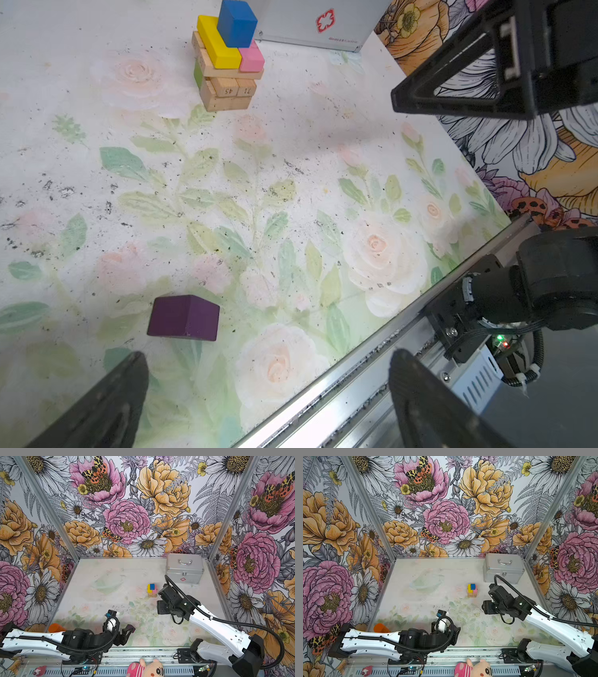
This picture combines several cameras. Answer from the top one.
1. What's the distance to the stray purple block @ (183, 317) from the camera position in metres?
0.213 meters
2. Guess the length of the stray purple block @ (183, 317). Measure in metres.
0.057 meters
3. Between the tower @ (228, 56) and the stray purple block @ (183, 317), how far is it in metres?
0.254 meters
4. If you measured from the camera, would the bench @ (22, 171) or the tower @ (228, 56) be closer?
the bench
